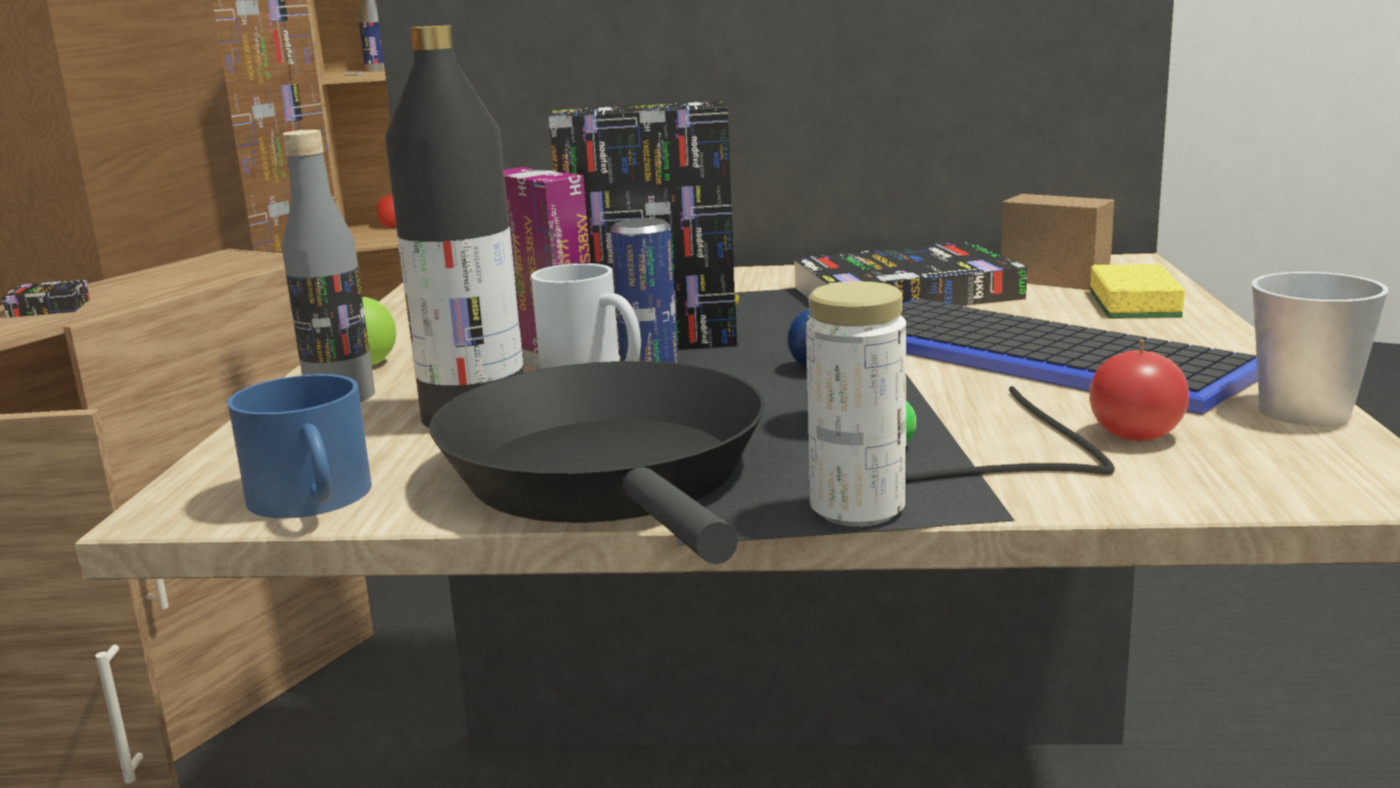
the bottle seen at 451,228 major axis length: 27.6 cm
width (the jar seen at 856,402): 5.9 cm
distance from camera to the can: 108.3 cm
nearer of the jar seen at 856,402 and the pan: the jar
the bottle seen at 451,228 grip opening: 8.5 cm
Euclidean distance the can seen at 645,286 to the pan seen at 605,436: 18.1 cm
